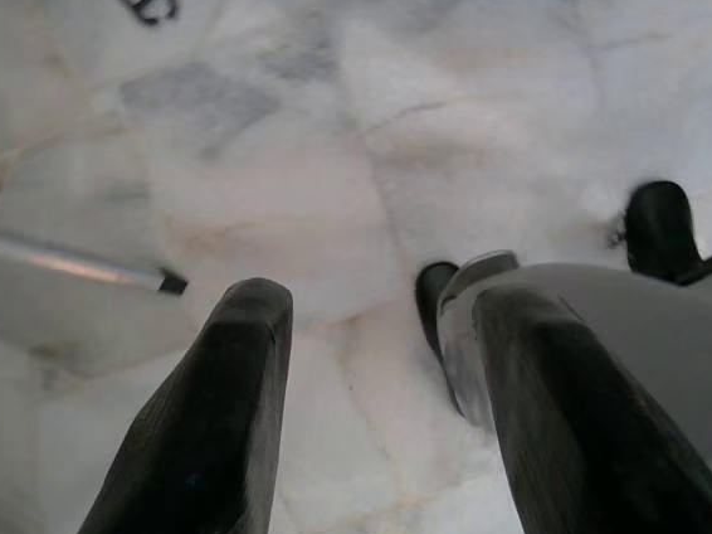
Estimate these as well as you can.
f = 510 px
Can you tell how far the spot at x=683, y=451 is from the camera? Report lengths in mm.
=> 59 mm.
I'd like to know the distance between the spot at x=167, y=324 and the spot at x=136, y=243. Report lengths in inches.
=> 4.3 in.
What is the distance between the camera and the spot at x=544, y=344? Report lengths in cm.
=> 7.4 cm.
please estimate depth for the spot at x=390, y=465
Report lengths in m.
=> 0.643 m.
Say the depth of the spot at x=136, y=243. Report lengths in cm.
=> 64.6 cm.
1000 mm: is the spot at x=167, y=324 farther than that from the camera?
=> No.
